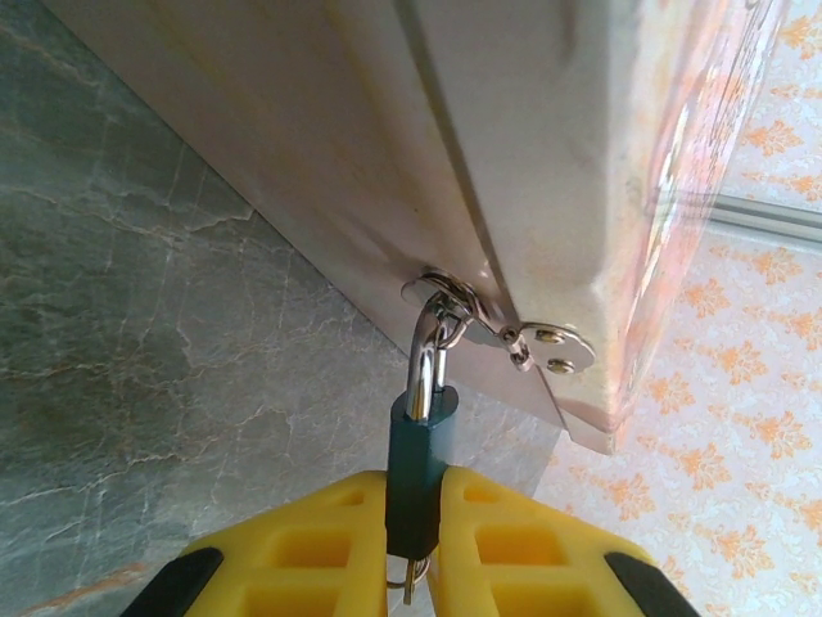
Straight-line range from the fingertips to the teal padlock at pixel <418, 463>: 1.4cm.
